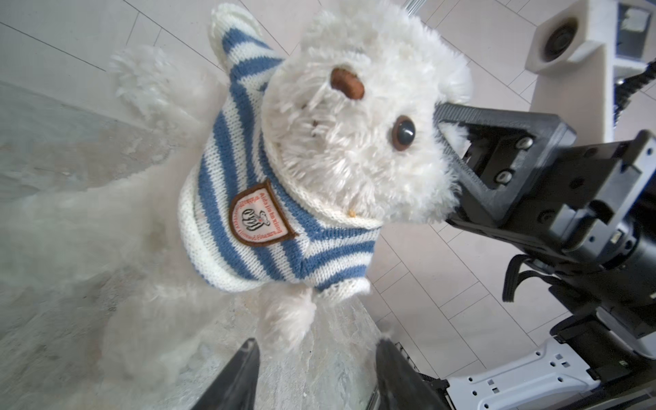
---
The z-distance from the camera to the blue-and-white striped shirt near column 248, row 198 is 11 centimetres.
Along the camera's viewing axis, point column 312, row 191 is 11 centimetres out.
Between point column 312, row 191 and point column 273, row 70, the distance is 7 centimetres.
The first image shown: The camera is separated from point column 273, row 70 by 13 centimetres.
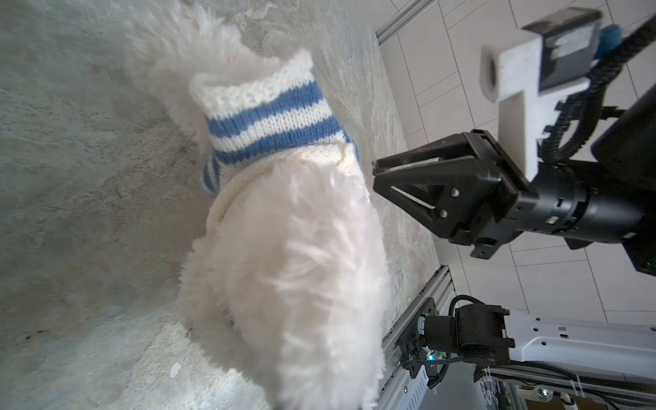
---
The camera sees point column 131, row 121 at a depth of 19 centimetres.
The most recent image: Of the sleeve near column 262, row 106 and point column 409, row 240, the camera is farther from point column 409, row 240.
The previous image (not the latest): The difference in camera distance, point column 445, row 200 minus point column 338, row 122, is 5 centimetres.
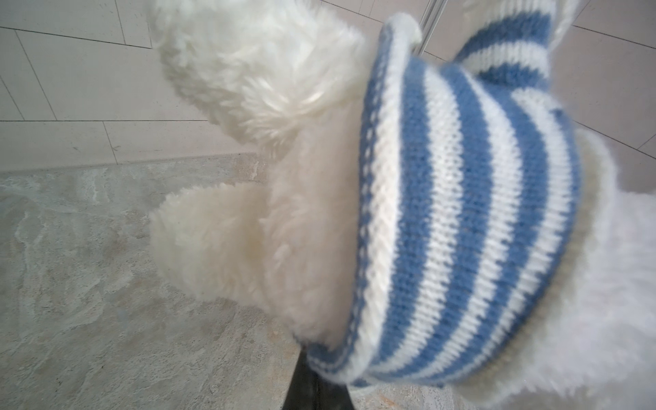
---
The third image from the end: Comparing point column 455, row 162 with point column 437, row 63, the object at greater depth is point column 455, row 162.
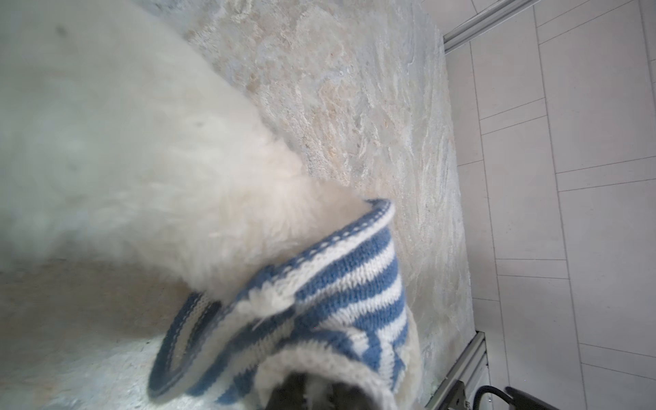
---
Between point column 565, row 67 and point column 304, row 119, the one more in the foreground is point column 304, row 119.
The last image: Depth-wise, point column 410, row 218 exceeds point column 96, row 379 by 26 centimetres.
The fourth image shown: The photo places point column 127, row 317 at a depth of 13 centimetres.
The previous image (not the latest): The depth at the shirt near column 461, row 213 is 5 centimetres.
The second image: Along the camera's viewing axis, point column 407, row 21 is 71 centimetres out.
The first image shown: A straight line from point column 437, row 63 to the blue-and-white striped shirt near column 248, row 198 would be 12 centimetres long.
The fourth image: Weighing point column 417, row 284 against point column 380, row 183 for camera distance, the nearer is point column 380, row 183.
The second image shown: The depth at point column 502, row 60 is 13 centimetres.
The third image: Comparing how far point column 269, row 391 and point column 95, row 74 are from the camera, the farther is point column 95, row 74.
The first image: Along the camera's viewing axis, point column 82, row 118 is 42 centimetres out.
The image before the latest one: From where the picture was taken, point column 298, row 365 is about 8 centimetres away.
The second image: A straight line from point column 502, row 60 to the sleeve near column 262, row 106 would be 14 centimetres long.
